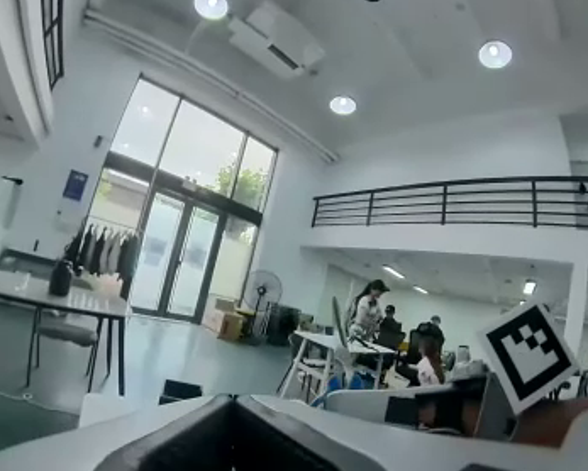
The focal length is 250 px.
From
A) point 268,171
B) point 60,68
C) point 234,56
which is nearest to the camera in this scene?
point 60,68

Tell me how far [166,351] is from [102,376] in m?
1.210

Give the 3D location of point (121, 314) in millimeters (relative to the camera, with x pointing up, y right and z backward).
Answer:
(-468, -1034, -1265)

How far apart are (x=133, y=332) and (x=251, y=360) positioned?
1.773m

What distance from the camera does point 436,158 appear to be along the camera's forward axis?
499.9cm

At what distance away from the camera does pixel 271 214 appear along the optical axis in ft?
18.709

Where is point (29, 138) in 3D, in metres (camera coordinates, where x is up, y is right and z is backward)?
(1.526, -3.477, -2.286)

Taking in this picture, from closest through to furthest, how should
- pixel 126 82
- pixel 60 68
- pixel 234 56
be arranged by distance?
pixel 60 68, pixel 126 82, pixel 234 56

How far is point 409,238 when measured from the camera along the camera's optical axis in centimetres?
481.2

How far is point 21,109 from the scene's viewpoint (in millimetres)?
1688

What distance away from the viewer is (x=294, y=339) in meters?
2.605

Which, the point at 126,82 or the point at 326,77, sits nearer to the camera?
the point at 126,82

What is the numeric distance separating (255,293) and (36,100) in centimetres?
476.2

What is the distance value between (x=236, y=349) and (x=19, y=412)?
323.3 cm

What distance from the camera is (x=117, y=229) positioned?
11.762ft

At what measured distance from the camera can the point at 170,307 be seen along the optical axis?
4248 millimetres

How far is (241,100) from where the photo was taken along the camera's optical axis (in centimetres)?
495.4

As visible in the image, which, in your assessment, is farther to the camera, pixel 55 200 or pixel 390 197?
pixel 390 197

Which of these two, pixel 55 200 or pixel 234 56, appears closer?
pixel 55 200

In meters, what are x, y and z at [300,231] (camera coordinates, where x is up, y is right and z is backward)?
(0.105, 0.169, -6.291)

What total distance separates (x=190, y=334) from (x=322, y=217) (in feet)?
13.187

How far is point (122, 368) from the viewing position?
48.51 inches

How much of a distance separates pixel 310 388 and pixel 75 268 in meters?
3.633
